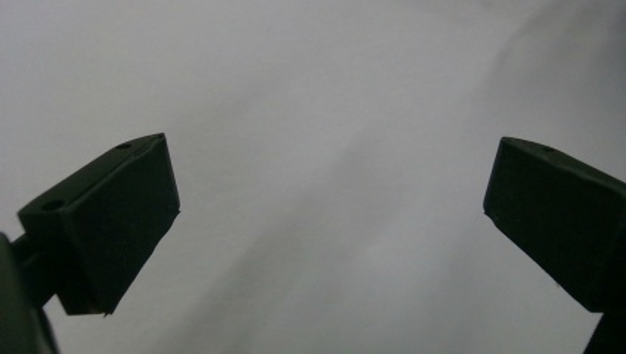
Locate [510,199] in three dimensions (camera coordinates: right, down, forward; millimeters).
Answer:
(41, 5, 67)

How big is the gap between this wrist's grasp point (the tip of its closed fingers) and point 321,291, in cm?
6.9

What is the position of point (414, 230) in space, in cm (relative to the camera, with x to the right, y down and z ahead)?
(5.1, 2.7, 16.1)

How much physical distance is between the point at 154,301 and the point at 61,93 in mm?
132

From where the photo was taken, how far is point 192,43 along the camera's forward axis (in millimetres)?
201

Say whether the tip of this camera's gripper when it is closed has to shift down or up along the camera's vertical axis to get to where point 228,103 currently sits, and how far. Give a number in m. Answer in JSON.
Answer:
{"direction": "up", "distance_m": 0.038}

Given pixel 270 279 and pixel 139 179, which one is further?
pixel 270 279

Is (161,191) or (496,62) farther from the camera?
(496,62)

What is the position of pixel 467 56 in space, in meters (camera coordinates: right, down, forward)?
(0.102, -0.080, 0.212)

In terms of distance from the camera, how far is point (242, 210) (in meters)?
0.159

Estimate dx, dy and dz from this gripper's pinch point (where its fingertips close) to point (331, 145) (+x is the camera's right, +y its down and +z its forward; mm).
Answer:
(5, -13, 70)

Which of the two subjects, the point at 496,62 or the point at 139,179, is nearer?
the point at 139,179

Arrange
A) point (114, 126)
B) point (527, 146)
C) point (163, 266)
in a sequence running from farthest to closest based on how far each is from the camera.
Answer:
point (114, 126), point (163, 266), point (527, 146)

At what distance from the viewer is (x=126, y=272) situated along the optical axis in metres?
0.069

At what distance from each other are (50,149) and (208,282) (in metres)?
0.112

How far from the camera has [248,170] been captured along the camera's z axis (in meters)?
0.169

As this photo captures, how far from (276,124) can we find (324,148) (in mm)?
30

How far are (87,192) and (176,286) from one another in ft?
0.317

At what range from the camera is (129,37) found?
0.200 metres

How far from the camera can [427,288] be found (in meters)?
0.150

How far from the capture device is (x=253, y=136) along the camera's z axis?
177 millimetres

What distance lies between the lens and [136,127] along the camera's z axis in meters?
0.175

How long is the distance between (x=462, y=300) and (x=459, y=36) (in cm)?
17.3

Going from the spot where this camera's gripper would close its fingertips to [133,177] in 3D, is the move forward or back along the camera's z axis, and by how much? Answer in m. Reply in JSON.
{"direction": "back", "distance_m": 0.035}

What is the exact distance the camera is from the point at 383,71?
202mm

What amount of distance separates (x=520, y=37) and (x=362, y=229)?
0.184 meters

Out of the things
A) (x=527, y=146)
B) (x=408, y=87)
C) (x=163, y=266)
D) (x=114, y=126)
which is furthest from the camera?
(x=408, y=87)
